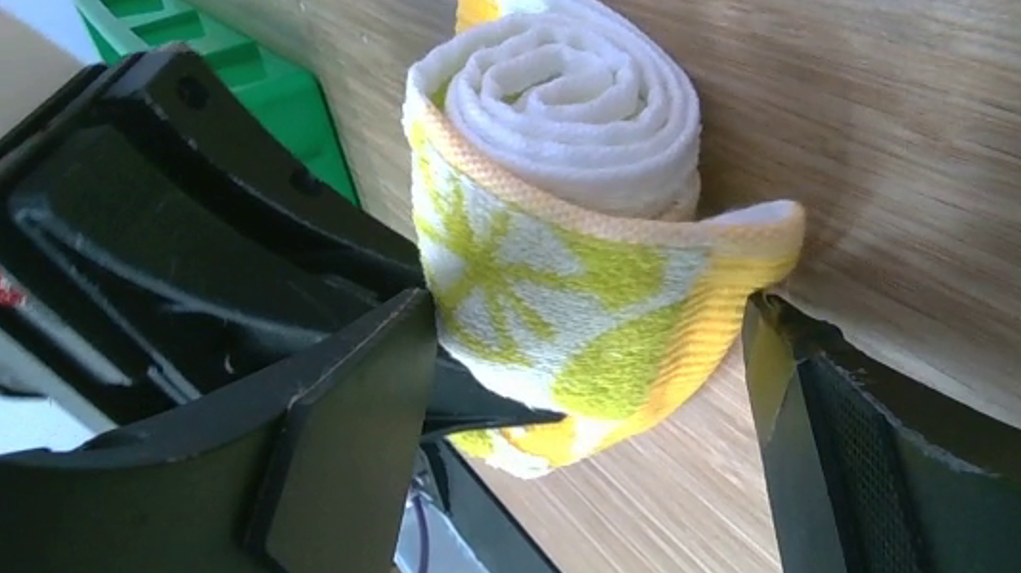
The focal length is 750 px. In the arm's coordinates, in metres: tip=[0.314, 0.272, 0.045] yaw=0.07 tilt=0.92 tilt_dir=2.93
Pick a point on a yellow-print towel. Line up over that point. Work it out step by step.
Yellow-print towel: at (590, 301)
Spot straight below the gripper: (704, 247)
Offset right in the image ≈ 0.011 m (measured parallel to the ground, though from here the point appears left of the landing spot)
Offset up in the image ≈ 0.015 m (measured parallel to the ground, though from here the point appears below the landing spot)
Image right, in the arm's axes = (cos(yaw), sin(yaw)) = (cos(0.07), sin(0.07)) = (0.998, 0.070)
Image up, in the arm's axes = (-sin(yaw), cos(yaw)) = (-0.070, 0.998)
Move = offset right · image right + offset up · image up = 0.011 · (0.998, 0.070) + 0.015 · (-0.070, 0.998) = (0.010, 0.016) m
Goal = tip + move = (0.314, 0.272) + (0.010, 0.016) = (0.324, 0.288) m
Length of the move = √(0.010² + 0.016²) = 0.019 m
Lined up to begin with (within 0.02 m)? 0.019 < 0.02, so yes
